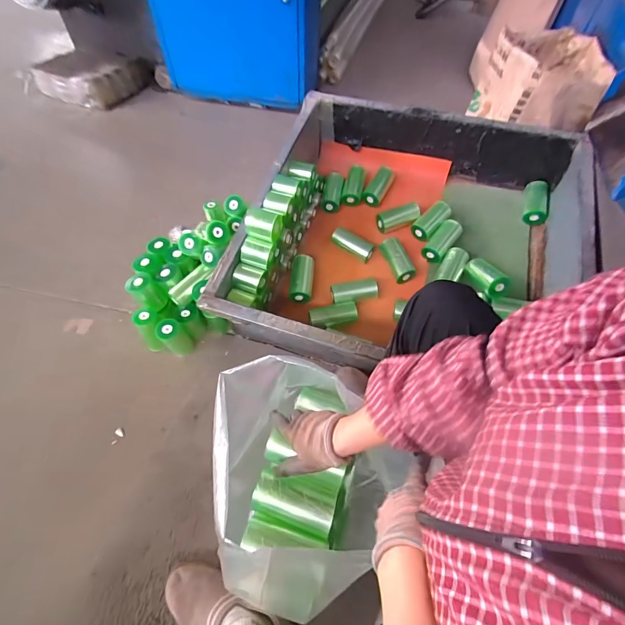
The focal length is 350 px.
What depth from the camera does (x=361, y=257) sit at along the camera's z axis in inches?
39.44

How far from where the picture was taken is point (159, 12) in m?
1.434

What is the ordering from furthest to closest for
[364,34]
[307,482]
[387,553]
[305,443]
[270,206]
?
1. [364,34]
2. [270,206]
3. [307,482]
4. [305,443]
5. [387,553]

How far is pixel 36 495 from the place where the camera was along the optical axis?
26.77 inches

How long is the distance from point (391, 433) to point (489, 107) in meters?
1.148

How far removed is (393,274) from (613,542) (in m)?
0.857

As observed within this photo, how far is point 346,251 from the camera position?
1.010 meters

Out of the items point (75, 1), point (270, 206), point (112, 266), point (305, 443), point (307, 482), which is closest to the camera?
point (305, 443)

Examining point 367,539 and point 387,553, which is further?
point 367,539

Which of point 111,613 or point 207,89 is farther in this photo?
point 207,89

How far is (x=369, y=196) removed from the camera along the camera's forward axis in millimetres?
1084

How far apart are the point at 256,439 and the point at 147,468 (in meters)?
0.299

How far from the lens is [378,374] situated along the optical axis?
0.431 m

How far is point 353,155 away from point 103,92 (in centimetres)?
120.2

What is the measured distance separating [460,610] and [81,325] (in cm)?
101.5

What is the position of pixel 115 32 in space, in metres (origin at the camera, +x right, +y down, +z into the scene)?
(-0.898, -1.274, 1.584)

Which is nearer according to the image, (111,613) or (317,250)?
(111,613)

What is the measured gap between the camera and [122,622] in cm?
59.7

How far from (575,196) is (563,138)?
19.1 centimetres

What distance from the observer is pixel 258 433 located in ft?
1.998

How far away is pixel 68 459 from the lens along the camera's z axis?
72.9cm

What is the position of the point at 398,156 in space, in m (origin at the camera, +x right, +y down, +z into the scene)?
(0.274, -0.495, 1.106)

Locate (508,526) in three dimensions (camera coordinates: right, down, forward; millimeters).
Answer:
(108, 118, 192)
